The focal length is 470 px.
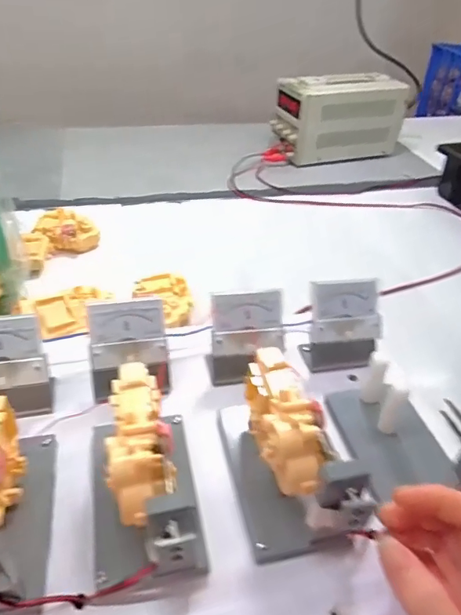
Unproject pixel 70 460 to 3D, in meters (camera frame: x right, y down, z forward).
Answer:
(-0.119, 0.114, 0.350)

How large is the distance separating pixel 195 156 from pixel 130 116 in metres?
0.71

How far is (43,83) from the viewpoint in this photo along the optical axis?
1.46m

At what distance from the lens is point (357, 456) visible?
0.36 meters

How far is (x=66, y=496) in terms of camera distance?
0.33 metres

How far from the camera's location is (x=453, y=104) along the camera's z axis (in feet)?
6.01

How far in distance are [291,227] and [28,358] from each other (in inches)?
21.47

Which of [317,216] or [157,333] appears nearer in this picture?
[157,333]

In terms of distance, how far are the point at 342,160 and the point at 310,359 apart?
0.74 m

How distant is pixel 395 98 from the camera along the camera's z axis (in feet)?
3.20

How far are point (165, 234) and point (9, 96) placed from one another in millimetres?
1009

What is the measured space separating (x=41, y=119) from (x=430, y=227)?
128.0 cm

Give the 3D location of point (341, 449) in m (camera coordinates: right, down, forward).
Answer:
(0.088, 0.113, 0.373)

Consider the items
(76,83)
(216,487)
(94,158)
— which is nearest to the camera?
(216,487)

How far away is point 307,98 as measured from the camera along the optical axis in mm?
932

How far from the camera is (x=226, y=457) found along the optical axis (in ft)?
1.19

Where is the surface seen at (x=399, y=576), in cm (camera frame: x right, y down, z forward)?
(8.6, 13.6, 23.8)

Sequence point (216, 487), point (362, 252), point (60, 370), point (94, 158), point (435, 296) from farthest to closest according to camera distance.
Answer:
point (94, 158) → point (362, 252) → point (435, 296) → point (60, 370) → point (216, 487)

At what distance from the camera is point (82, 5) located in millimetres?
1389

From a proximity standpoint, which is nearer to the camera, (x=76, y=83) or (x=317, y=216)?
(x=317, y=216)

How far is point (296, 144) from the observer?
3.250 feet

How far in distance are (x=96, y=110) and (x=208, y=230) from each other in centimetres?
101.0
